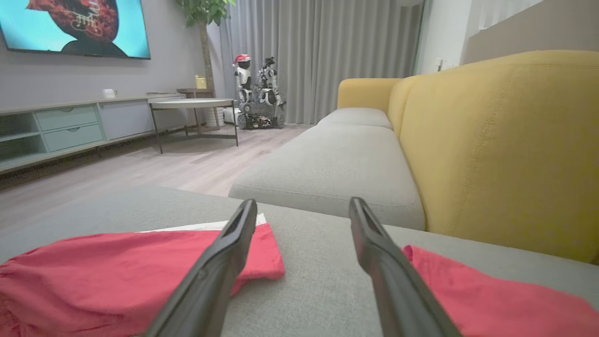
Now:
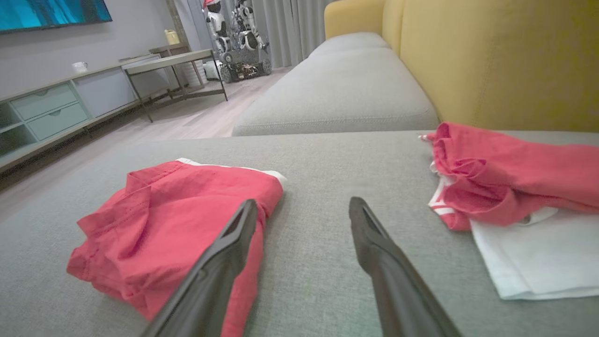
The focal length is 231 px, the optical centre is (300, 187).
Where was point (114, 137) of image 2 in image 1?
[122, 161]
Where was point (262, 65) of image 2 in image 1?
[276, 120]
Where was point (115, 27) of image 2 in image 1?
[151, 65]
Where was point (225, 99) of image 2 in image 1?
[236, 144]
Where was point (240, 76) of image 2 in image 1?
[255, 125]
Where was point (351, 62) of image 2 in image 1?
[353, 139]
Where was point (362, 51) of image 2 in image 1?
[366, 128]
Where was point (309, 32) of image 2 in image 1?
[324, 98]
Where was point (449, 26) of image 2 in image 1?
[439, 132]
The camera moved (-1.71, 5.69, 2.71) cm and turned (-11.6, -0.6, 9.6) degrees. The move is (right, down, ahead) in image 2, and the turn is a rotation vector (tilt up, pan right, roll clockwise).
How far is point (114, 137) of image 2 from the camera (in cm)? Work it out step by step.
In image 1: (122, 161)
Lens distortion: small
Without the rotation = (122, 161) rotated by (11.6, 0.6, -9.6) degrees = (115, 144)
Disparity in y = 144 - 137 = 7 px, too small to triangulate
Depth by eye ≈ 189.0 cm
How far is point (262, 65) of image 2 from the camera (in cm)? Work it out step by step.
In image 1: (276, 120)
Lens distortion: small
Without the rotation = (276, 120) rotated by (11.6, 0.6, -9.6) degrees = (261, 71)
Disparity in y = 71 - 65 = 6 px, too small to triangulate
Depth by eye ≈ 310.9 cm
